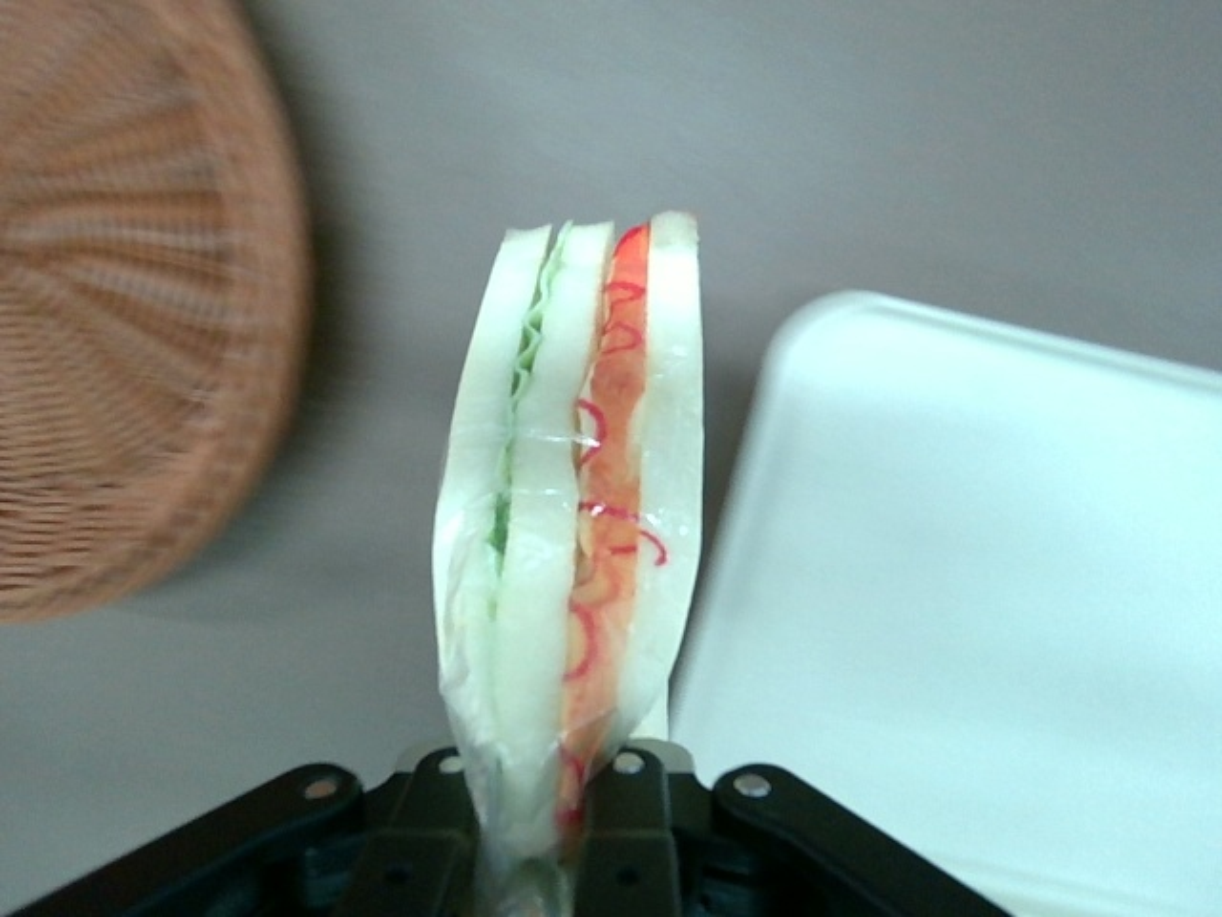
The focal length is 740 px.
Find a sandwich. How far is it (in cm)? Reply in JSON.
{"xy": [575, 537], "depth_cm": 12.9}
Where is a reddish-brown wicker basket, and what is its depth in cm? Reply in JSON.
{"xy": [134, 308], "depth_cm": 28.2}
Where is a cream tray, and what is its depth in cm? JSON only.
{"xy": [974, 595], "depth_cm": 31.3}
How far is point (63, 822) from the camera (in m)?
0.378
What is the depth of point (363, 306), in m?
0.290
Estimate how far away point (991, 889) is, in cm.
35.7
